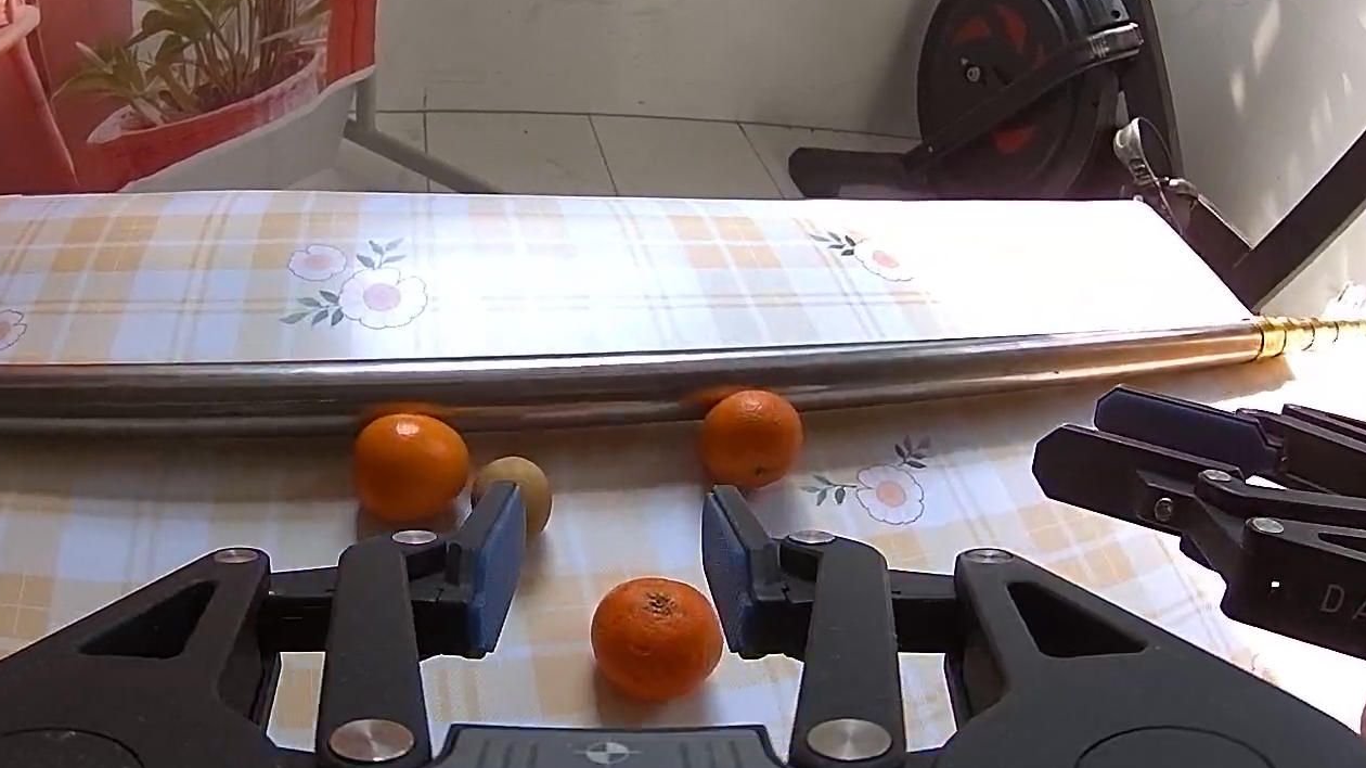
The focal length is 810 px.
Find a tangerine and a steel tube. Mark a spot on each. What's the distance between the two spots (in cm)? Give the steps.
Tangerine: pixel (754, 435), depth ~ 28.0 cm
Steel tube: pixel (525, 391), depth ~ 28.5 cm
Offset in the image plane ~ 8.2 cm
Depth offset = 28.5 - 28.0 = 0.5 cm
Total distance = sqrt(offset in the image plane**2 + depth offset**2) = sqrt(8.2**2 + 0.5**2) = 8.2 cm
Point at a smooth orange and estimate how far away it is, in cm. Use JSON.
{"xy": [652, 630], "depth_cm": 21.8}
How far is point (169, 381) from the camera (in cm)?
25.3
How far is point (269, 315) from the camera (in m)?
0.322
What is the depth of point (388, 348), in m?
0.320
